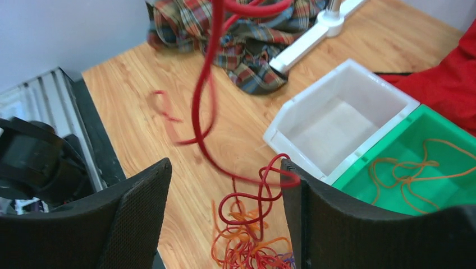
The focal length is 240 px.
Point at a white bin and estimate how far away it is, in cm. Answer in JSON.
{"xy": [336, 119], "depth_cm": 41.2}
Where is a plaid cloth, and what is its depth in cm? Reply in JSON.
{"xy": [256, 37], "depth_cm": 45.1}
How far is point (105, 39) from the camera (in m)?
0.556
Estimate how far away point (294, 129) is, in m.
0.407
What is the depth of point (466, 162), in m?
0.308
